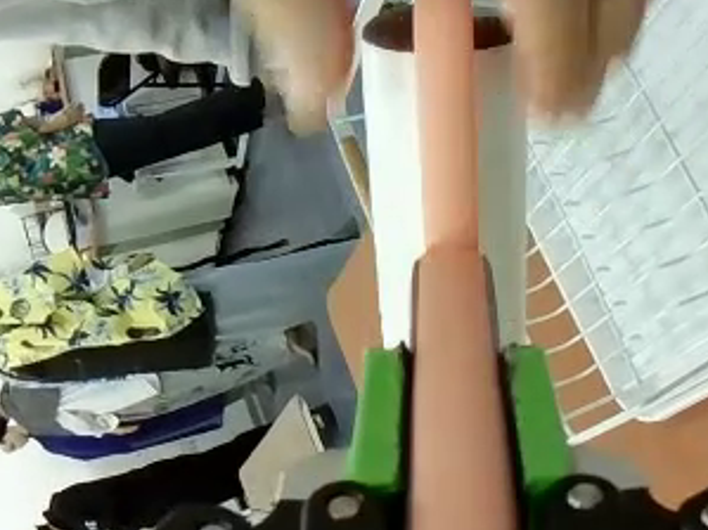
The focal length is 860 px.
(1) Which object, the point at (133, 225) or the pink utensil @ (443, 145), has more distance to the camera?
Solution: point at (133, 225)
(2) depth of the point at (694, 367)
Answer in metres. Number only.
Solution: 0.54
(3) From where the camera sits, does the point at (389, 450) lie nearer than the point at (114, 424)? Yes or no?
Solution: yes
